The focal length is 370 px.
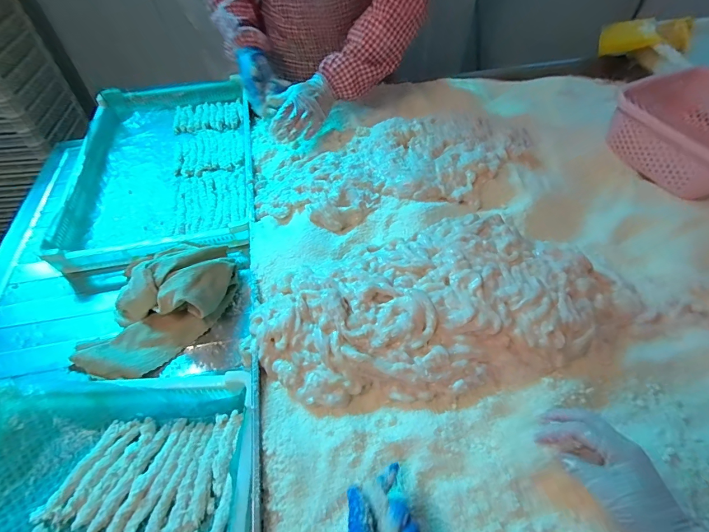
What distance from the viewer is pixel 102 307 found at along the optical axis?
67.4 centimetres

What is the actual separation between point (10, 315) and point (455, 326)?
77.3 centimetres

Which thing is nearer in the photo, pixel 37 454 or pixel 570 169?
pixel 37 454

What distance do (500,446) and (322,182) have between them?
48.1 centimetres

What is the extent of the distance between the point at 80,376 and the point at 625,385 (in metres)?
0.760

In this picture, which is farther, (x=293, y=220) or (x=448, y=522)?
(x=293, y=220)

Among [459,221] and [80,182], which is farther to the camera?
[80,182]

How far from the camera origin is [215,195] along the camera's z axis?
2.642 ft

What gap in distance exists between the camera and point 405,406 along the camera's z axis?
0.450 metres

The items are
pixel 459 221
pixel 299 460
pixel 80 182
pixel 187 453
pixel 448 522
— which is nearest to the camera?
pixel 448 522

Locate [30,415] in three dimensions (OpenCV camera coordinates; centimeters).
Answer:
(-45.2, 20.8, 51.4)

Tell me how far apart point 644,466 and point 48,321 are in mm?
871

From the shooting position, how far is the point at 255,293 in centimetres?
56.9

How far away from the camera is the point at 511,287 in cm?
48.8

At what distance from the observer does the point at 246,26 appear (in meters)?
0.826

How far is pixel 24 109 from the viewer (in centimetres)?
140.2

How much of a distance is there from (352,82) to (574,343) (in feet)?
2.101

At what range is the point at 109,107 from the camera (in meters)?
0.991

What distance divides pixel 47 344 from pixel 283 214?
0.450 metres

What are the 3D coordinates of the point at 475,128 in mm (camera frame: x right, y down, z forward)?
(242, -275, 737)

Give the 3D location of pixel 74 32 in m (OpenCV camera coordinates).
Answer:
(-1.222, -1.019, 1.610)

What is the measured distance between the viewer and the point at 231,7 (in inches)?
33.80

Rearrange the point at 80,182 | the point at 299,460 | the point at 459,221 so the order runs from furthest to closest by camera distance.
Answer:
the point at 80,182 > the point at 459,221 > the point at 299,460
